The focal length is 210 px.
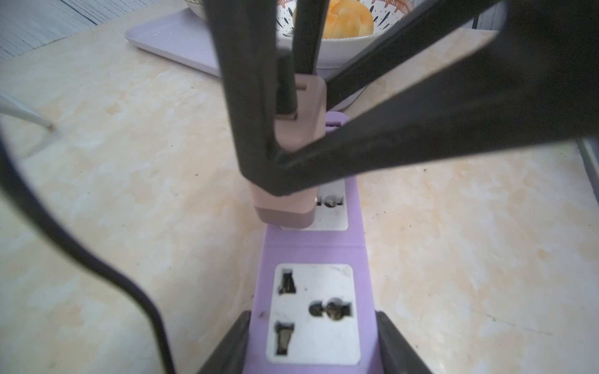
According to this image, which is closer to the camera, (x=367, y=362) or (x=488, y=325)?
(x=367, y=362)

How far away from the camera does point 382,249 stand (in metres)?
0.123

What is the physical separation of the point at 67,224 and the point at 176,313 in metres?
0.100

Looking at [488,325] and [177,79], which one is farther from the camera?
[177,79]

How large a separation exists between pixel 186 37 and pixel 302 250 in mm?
356

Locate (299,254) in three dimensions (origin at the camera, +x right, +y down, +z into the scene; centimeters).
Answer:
(-0.1, 2.4, 8.6)

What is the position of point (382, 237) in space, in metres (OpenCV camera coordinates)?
(0.048, 0.026, 0.128)

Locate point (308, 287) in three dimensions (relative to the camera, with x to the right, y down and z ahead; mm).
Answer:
(2, 34, 79)

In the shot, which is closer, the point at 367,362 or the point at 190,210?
the point at 367,362

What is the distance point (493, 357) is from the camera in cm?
9.4

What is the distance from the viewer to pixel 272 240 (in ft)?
0.296

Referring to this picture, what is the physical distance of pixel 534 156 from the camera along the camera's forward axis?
0.166 m

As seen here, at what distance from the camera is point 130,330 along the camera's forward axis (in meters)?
0.100

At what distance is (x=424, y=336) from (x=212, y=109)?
0.748ft

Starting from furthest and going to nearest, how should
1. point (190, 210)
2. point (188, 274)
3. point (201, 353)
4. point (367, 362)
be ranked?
point (190, 210)
point (188, 274)
point (201, 353)
point (367, 362)

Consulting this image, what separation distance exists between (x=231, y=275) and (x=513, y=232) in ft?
0.560

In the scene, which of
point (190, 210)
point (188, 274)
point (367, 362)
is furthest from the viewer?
point (190, 210)

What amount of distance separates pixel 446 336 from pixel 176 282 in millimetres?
138

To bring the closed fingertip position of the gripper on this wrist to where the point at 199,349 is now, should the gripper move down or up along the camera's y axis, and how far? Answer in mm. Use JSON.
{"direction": "down", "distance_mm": 17}

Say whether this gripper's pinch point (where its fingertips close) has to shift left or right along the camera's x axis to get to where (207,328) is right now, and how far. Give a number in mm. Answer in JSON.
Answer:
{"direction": "left", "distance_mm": 46}

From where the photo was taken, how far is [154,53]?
0.273m

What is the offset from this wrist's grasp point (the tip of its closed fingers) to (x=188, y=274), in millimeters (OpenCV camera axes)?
(-63, -8, 20)

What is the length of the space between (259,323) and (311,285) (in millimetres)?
22

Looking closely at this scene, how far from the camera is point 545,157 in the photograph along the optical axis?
6.50 inches

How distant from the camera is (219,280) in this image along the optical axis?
0.371 feet

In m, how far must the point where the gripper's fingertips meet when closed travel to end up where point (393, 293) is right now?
0.049

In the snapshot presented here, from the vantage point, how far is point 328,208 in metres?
0.099
